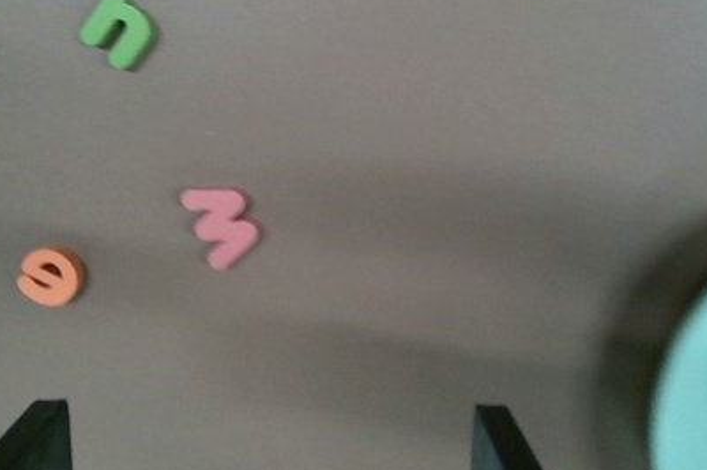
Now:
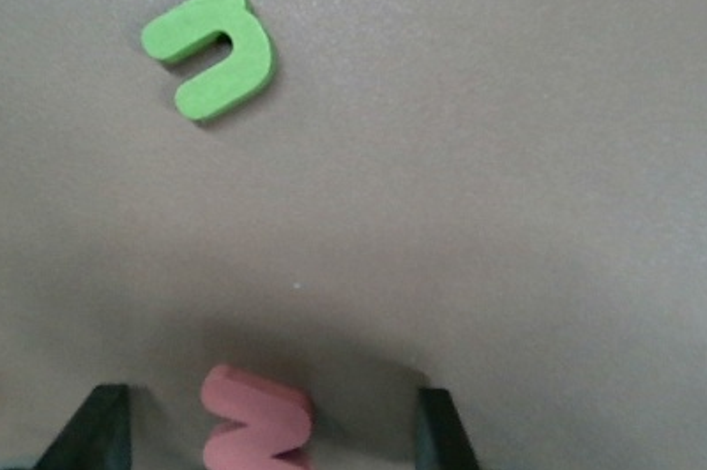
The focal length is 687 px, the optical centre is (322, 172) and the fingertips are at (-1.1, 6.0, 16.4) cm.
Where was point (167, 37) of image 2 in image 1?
[92, 32]
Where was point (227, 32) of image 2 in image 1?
[122, 19]
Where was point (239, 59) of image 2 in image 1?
[133, 31]
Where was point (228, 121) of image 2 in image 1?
[140, 63]
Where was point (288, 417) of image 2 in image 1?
[231, 200]
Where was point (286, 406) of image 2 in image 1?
[228, 195]
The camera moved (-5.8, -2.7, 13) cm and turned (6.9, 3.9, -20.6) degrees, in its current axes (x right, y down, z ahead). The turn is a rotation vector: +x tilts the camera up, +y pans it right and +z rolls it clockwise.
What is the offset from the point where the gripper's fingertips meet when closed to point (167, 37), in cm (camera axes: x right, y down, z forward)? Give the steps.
Match in image 1: (92, 32)
Lens distortion: small
With the camera's turn undone = (92, 32) rotated by (-6.9, -3.9, 20.6) degrees = (96, 33)
Parallax in x = 96 - 167 = -71 px
Pixels from centre = 96 - 322 = -226 px
Depth = (focal length * move right - pixels from centre * move ahead) / parallax = (687 * (-5.8) - (-226) * 13) / (-71) = (-3984.6 - (-2938)) / (-71) = -1046.6 / (-71) = 14.7 cm
Right of the camera = (x - centre x) * depth / focal length = (167 - 322) * 14.7 / 687 = -3.3 cm
Down from the camera = (y - centre y) * depth / focal length = (37 - 172) * 14.7 / 687 = -2.9 cm
From the fingertips = (right, down, depth) - fingertips = (-3.3, -2.9, 14.7) - (-1.1, 6.0, 16.4) = (-2.2, -8.9, -1.7) cm
Between the fingers? no
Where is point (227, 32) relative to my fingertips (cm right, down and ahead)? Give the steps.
Match in image 1: (122, 19)
Lens distortion: small
With the camera's turn undone = (122, 19) rotated by (-6.9, -3.9, 20.6) degrees = (129, 32)
Parallax in x = 129 - 227 = -98 px
Pixels from centre = 129 - 322 = -193 px
Depth = (focal length * move right - pixels from centre * move ahead) / parallax = (687 * (-5.8) - (-193) * 13) / (-98) = (-3984.6 - (-2509)) / (-98) = -1475.6 / (-98) = 15.1 cm
Right of the camera = (x - centre x) * depth / focal length = (227 - 322) * 15.1 / 687 = -2.1 cm
Down from the camera = (y - centre y) * depth / focal length = (32 - 172) * 15.1 / 687 = -3.1 cm
From the fingertips = (right, down, depth) - fingertips = (-2.1, -3.1, 15.1) - (-1.1, 6.0, 16.4) = (-1.0, -9.1, -1.3) cm
Between the fingers? no
